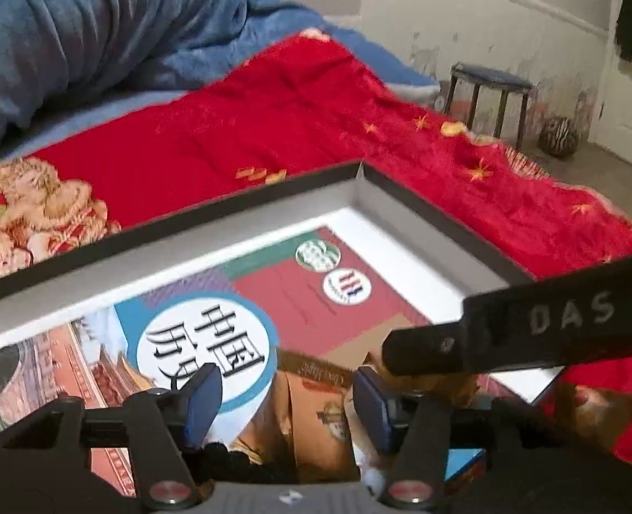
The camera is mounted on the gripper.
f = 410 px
Prompt: Is the spot located at (314,420) set back farther from the camera than the spot at (5,103)? True or false?
Response: false

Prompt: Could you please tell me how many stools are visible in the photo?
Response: One

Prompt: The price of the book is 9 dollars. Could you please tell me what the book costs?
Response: 9 dollars

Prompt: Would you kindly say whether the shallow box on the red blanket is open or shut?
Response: The shallow box is open.

Prompt: which is deeper the stool located at (494,76) or the red blanket located at (297,110)
Response: stool

Prompt: Is it the rolled blue duvet located at (48,43) or the colourful book located at (209,331) that's farther from the camera?
Response: rolled blue duvet

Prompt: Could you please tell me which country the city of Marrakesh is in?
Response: Marrakesh is in Morocco.

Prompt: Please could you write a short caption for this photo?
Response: A robot gripper reaches over an open box holding a colourful book with Chinese characters, set on a red blanket.

Prompt: Which of the two, the spot at (6,15) or the shallow black box located at (432,213), is further from the camera?
Response: spot at (6,15)

